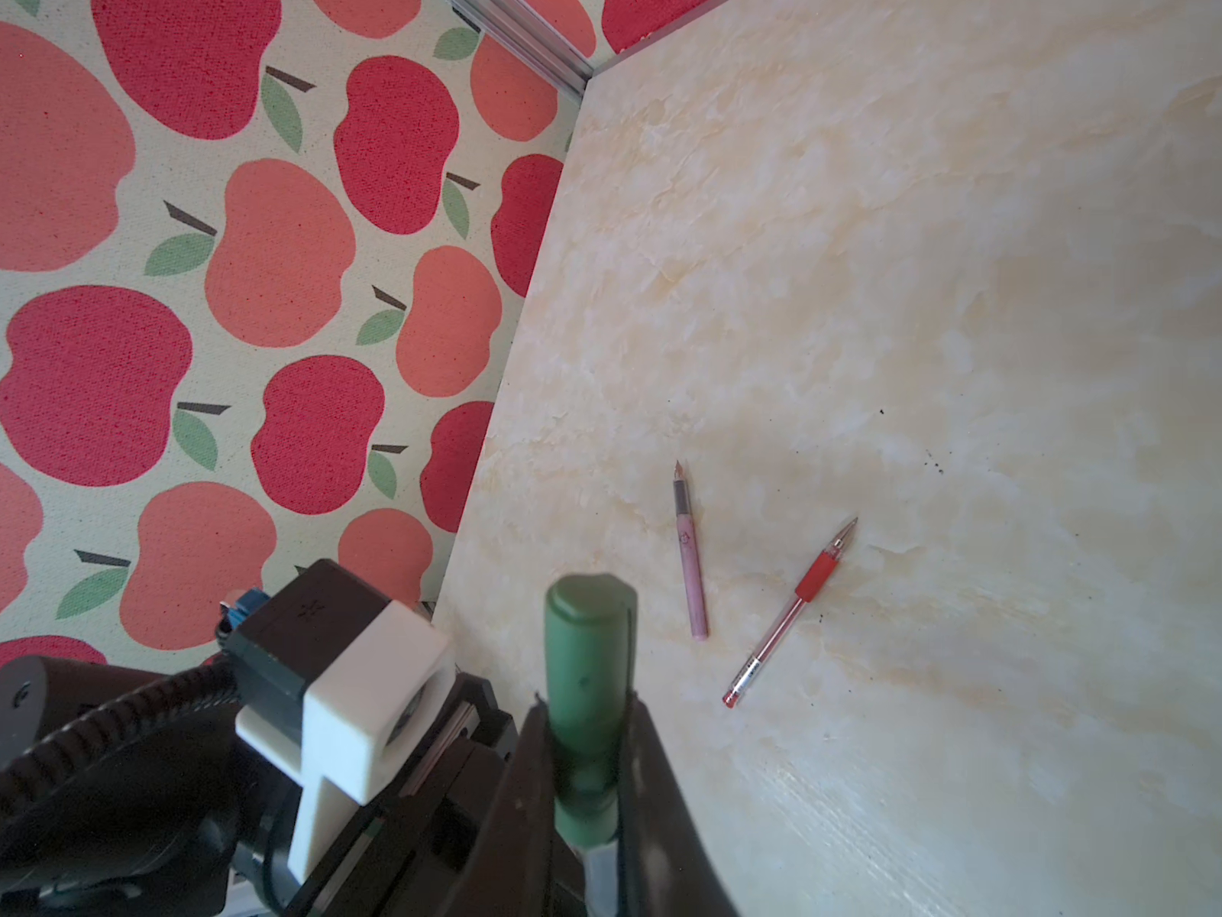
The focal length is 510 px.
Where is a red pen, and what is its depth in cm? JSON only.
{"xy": [829, 558], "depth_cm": 29.8}
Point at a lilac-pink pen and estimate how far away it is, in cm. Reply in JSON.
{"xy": [680, 485], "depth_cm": 39.6}
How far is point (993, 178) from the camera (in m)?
0.280
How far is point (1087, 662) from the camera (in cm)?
21.4
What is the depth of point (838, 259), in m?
0.341
